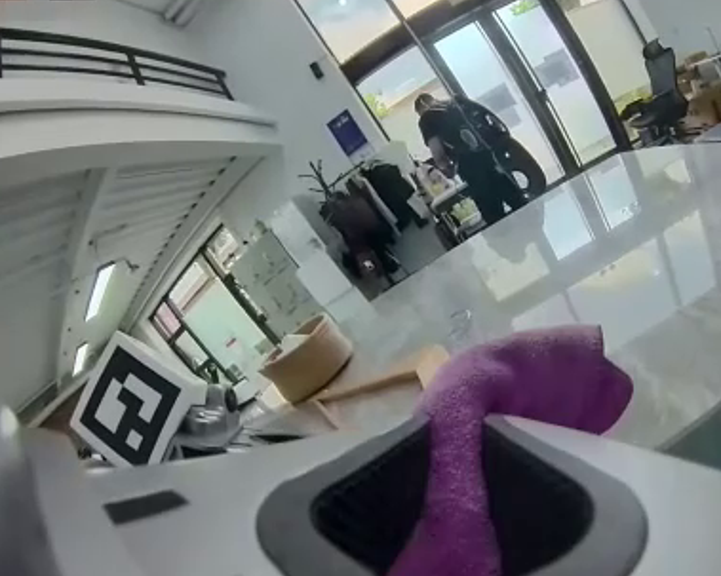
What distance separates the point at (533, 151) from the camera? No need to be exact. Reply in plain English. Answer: Looking through the camera, the point at (533, 151) is about 284 centimeters away.
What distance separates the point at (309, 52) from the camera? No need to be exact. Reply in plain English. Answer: Looking through the camera, the point at (309, 52) is about 298 centimeters away.
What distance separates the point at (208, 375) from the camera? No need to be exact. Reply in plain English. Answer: Looking through the camera, the point at (208, 375) is about 560 centimeters away.
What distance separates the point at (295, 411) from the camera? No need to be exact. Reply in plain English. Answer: Looking through the camera, the point at (295, 411) is about 55 centimeters away.
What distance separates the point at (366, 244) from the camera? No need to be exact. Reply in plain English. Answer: Looking through the camera, the point at (366, 244) is about 283 centimeters away.
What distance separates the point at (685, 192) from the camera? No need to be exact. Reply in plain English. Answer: Looking through the camera, the point at (685, 192) is about 22 centimeters away.
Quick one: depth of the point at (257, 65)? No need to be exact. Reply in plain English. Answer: The camera is separated from the point at (257, 65) by 318 centimeters.
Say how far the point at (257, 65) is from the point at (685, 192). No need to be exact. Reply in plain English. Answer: The estimated distance from the point at (685, 192) to the point at (257, 65) is 436 centimeters.
